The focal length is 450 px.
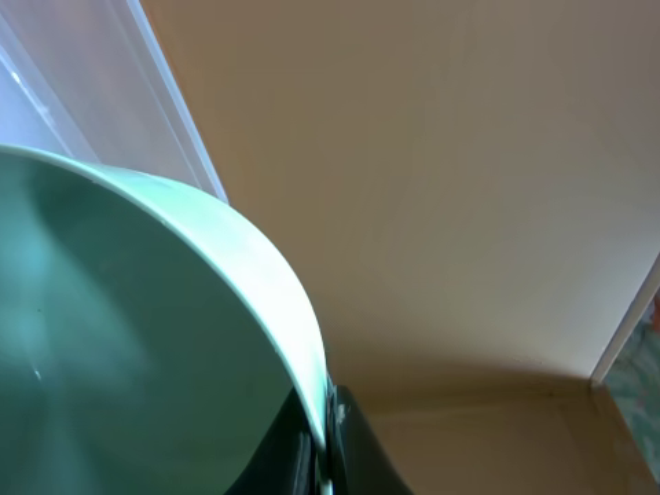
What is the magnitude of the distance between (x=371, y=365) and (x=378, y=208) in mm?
513

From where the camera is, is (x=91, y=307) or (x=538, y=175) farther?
(x=538, y=175)

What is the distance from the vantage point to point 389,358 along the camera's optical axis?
3.602 feet

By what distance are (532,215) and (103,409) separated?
0.745m

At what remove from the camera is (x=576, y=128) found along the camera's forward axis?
24.62 inches

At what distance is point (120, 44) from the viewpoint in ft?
0.939

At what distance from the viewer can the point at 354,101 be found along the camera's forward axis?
0.616 meters

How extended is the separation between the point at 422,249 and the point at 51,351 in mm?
740

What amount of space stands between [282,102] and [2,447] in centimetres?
55.5

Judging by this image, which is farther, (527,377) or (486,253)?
(527,377)

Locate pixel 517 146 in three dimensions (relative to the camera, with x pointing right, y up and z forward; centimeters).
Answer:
(27.6, 14.8, 65.7)

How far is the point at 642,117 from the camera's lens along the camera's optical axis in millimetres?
602

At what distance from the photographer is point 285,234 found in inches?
31.49

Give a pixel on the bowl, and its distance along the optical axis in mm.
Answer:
(63,316), 131 mm

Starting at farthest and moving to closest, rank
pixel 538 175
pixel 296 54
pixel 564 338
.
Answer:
pixel 564 338
pixel 538 175
pixel 296 54

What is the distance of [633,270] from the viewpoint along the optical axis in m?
0.847

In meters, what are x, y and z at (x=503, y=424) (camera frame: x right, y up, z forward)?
(0.440, -0.447, 1.126)

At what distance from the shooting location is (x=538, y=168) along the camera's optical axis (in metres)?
0.682
